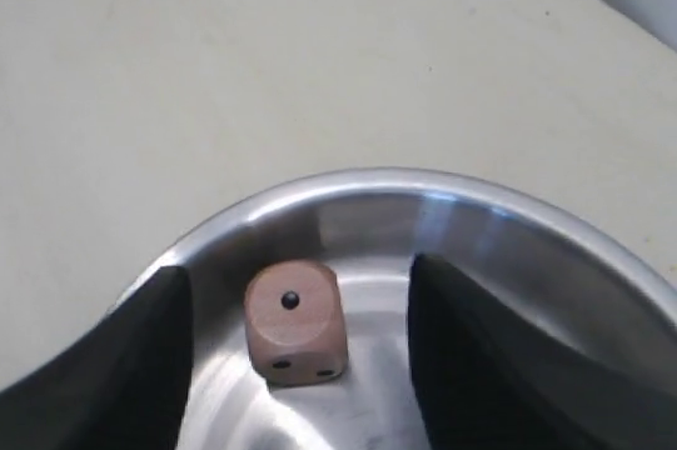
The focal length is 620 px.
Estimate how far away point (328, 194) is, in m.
0.192
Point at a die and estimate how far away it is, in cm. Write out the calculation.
Location: (292, 301)
Edge pixels: (285, 261), (303, 384)
Size in pixels = √((303 − 285)² + (384 − 261)²) = 124 px
Actual size ≈ 4.0 cm
Distance = focal length × actual size / size in pixels = 620 × 4.0 / 124 = 20.0 cm
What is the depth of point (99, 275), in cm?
23.1
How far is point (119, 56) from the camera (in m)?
0.287
